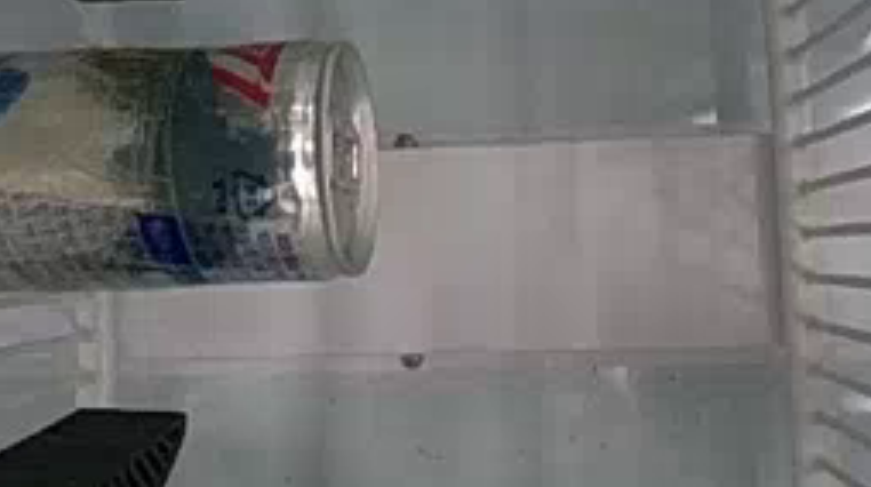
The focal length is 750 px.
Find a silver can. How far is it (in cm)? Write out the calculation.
Position in the image: (70, 169)
Edge pixels: (100, 49), (109, 285)
Span in the image = sqrt((109 - 100)^2 + (285 - 49)^2) = 236 px
True span ≈ 4.9 cm
Depth = focal length * true span / span in the image = 750 * 4.9 / 236 = 15.6 cm
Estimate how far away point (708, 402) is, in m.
0.293
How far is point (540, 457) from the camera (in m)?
0.299
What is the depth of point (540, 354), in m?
0.299
